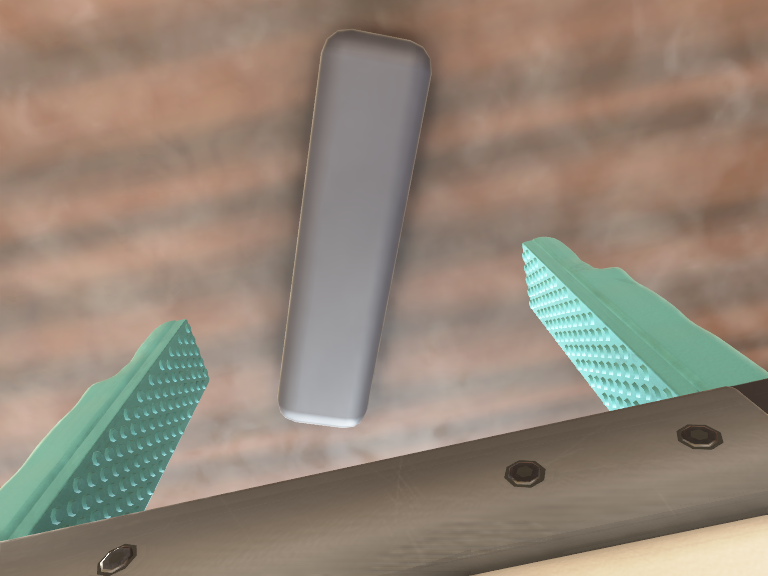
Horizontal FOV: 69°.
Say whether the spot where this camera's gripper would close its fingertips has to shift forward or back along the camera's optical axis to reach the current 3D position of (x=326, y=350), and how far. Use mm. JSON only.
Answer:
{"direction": "forward", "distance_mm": 98}

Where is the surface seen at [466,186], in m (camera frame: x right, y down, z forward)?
(0.042, -0.052, 0.288)

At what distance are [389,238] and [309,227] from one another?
0.038m

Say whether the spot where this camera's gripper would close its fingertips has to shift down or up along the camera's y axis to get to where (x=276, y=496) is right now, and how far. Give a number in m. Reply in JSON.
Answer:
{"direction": "down", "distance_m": 0.019}

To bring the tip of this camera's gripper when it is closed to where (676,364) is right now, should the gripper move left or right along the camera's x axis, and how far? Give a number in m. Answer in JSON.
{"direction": "right", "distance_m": 0.059}

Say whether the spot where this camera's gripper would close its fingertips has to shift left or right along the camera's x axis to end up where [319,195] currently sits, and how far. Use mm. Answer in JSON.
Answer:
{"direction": "left", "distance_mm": 22}

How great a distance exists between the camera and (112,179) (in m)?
0.280

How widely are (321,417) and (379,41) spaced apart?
0.612ft

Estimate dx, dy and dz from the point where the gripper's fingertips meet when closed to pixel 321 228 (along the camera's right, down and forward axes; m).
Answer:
(-0.022, -0.036, 0.076)

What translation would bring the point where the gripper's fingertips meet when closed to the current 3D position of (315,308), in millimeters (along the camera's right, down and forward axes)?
(-26, 2, 90)

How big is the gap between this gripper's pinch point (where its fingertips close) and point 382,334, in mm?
131

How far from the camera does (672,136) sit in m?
0.283

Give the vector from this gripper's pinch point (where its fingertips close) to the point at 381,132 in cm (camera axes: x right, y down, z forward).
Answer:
(0.7, -7.7, 6.2)

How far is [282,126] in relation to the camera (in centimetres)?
27.4

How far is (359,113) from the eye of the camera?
0.245 meters

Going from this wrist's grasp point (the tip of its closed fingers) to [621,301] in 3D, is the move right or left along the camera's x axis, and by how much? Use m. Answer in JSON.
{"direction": "right", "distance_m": 0.060}

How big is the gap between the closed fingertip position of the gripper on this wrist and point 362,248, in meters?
0.085

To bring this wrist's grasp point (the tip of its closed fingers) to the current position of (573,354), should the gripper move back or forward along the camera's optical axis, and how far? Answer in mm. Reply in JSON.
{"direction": "back", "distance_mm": 39}

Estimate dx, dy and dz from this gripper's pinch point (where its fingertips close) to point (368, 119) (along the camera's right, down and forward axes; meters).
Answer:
(0.001, -0.082, 0.060)

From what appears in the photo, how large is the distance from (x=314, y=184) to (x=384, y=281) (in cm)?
5.8
